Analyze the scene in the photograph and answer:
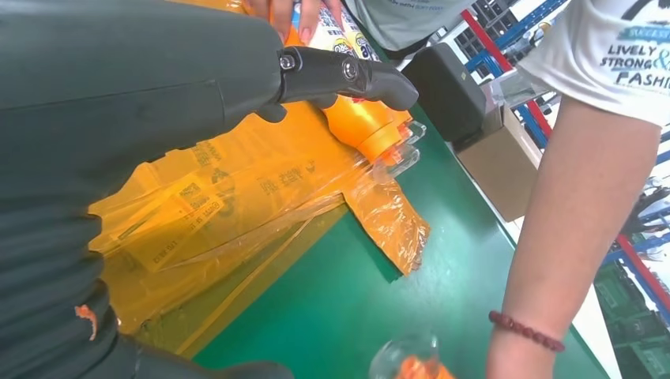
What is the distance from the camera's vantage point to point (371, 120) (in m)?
0.398

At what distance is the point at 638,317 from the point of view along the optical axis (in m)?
2.078

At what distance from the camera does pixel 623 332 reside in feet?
6.933

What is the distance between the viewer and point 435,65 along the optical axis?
28.44 inches

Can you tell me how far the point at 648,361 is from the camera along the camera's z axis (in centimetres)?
209.6

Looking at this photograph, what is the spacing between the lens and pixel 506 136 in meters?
0.725
